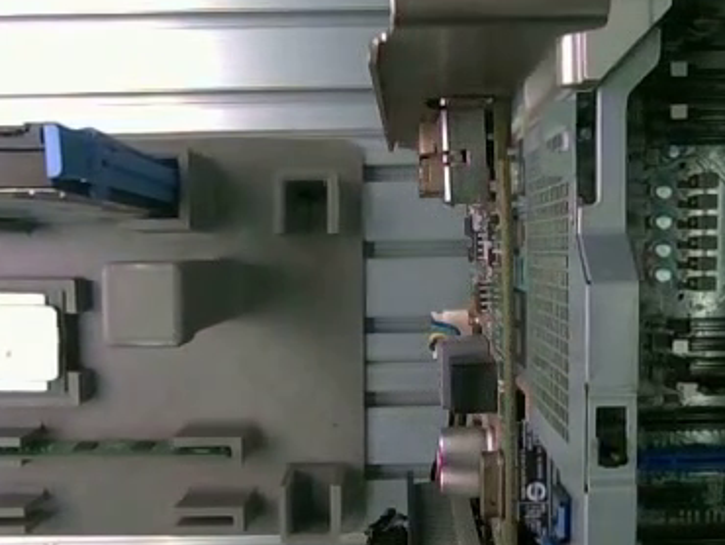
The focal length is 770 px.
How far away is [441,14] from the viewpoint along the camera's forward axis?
0.095m

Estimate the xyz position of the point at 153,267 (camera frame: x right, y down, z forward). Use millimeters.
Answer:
(-70, -1, 267)

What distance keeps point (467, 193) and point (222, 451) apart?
0.965ft

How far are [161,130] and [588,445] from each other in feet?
0.911

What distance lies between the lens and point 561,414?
10.77 inches

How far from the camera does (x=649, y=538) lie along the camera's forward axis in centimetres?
38.6

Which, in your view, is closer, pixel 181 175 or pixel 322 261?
pixel 181 175

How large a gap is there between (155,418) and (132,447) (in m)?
0.021

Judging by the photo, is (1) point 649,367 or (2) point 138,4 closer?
(1) point 649,367

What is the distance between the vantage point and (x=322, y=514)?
15.09 inches

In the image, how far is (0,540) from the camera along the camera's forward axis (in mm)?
422

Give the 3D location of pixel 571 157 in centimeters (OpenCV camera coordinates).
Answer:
(6.9, -3.8, 25.4)

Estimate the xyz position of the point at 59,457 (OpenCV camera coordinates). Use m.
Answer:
(-0.151, 0.093, 0.390)

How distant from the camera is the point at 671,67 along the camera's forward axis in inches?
14.40

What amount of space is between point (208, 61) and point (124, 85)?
45mm

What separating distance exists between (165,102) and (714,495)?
1.149ft

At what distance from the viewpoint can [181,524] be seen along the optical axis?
0.392 meters

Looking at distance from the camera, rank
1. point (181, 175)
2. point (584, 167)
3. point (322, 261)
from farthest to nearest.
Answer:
point (322, 261)
point (181, 175)
point (584, 167)

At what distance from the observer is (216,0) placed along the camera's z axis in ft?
1.340

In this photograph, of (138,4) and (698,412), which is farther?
(138,4)

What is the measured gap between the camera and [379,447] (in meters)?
0.410

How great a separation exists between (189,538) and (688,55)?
358 millimetres

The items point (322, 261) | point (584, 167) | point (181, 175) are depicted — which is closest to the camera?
point (584, 167)
